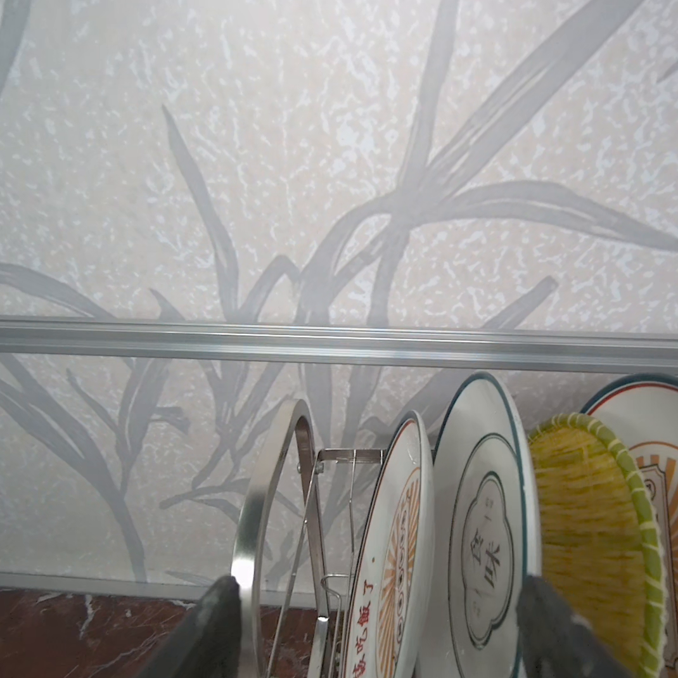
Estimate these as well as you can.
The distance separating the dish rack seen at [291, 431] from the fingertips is 186 mm.
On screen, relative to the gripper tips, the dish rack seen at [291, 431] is higher.
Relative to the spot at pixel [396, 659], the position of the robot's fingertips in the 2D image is higher.
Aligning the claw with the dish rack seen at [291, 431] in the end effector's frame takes 50 mm to the left and 78 mm down.
